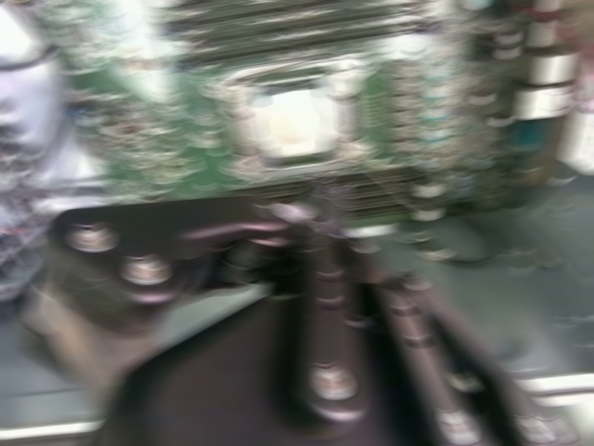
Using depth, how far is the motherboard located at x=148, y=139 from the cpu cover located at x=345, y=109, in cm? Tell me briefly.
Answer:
About 13.5 cm, straight-line.
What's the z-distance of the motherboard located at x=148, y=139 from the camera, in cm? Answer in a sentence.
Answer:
That's 25.3 cm.
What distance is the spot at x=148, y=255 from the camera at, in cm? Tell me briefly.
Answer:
About 7.3 cm.
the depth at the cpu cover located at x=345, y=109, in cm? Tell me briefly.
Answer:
Looks like 23.8 cm.
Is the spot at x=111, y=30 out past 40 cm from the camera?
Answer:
no
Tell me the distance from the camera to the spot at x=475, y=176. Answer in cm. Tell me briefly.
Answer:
Roughly 27.1 cm.
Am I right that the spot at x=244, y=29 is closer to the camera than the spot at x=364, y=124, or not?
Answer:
yes
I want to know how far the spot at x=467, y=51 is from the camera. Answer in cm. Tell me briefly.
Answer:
About 22.5 cm from the camera.
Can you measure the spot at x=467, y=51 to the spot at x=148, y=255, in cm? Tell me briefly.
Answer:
Somewhere around 23.2 cm.
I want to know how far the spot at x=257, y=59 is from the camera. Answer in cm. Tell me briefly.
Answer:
Close to 22.5 cm.
